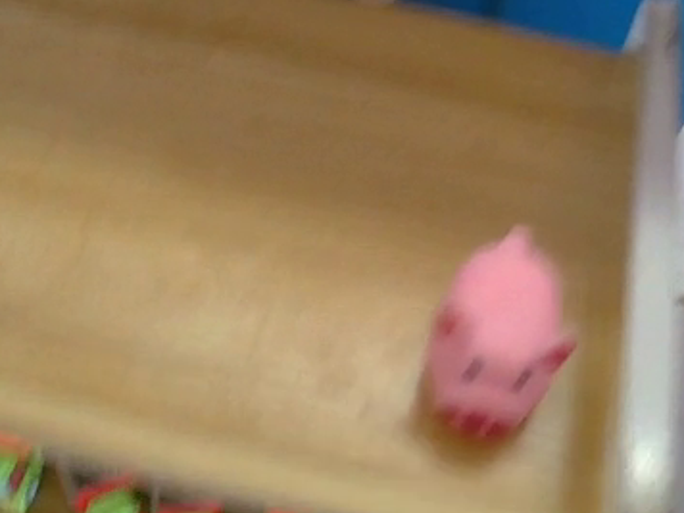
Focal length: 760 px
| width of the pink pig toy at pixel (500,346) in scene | 3.0 centimeters |
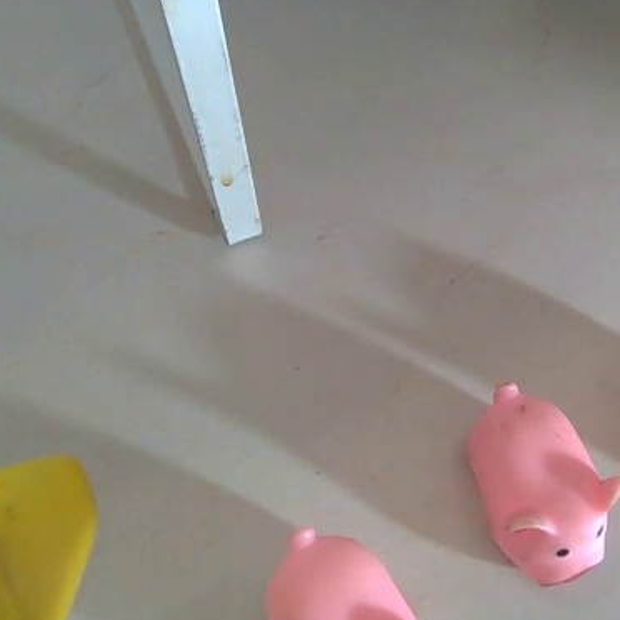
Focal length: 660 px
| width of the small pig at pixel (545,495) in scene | 4.3 centimeters |
